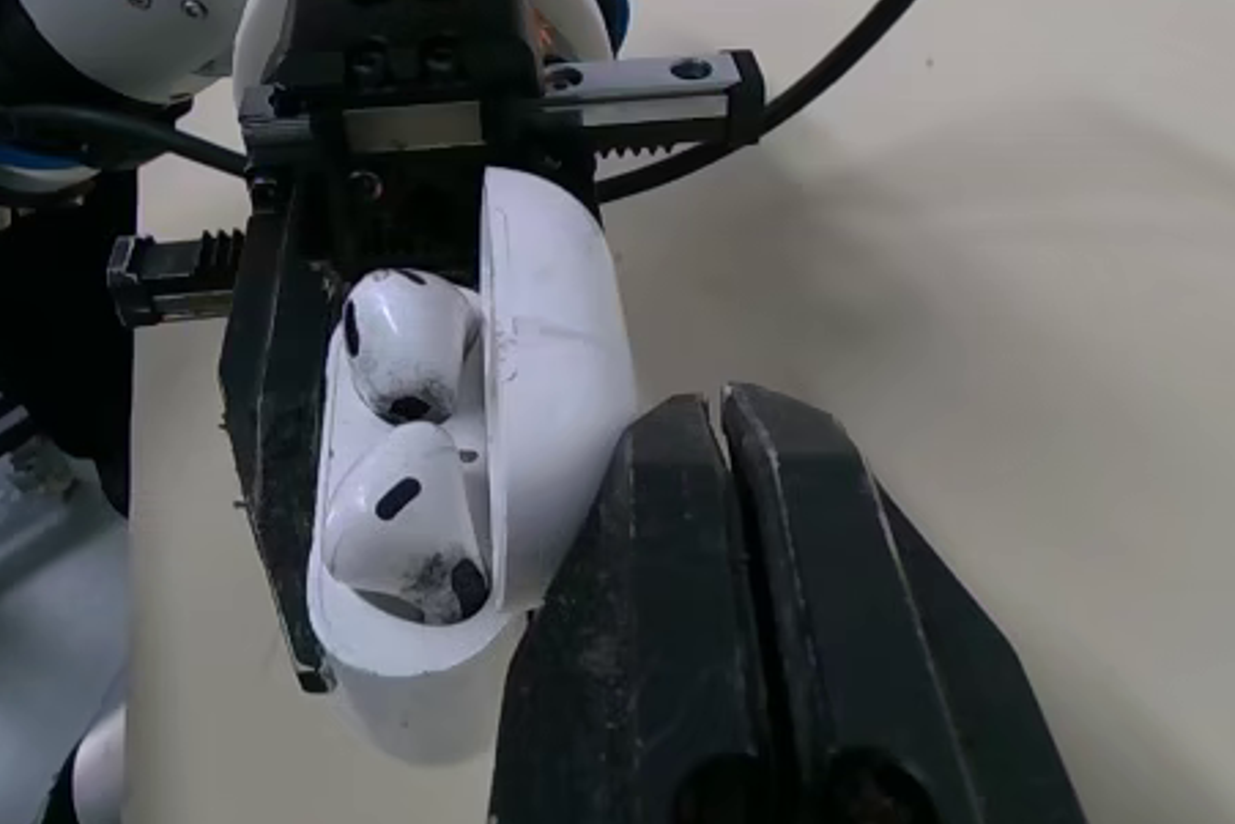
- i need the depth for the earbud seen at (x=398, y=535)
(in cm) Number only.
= 9
